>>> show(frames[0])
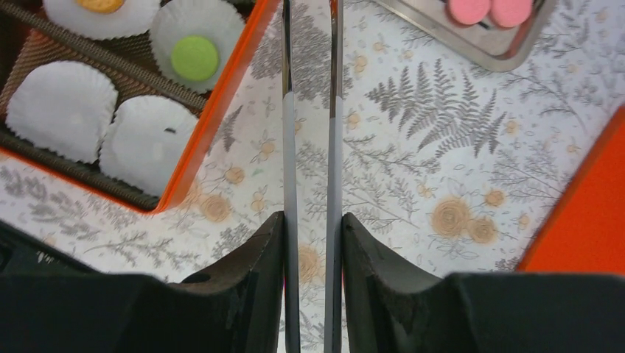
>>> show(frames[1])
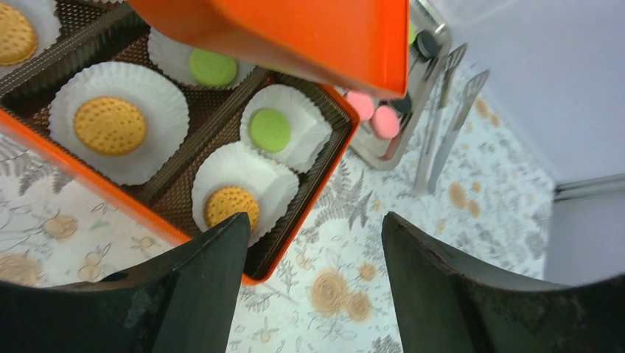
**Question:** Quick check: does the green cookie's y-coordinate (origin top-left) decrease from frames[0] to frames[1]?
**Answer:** No.

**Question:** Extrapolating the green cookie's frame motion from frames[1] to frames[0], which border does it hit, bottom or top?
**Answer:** Top.

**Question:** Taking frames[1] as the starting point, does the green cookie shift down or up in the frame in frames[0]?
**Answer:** Up.

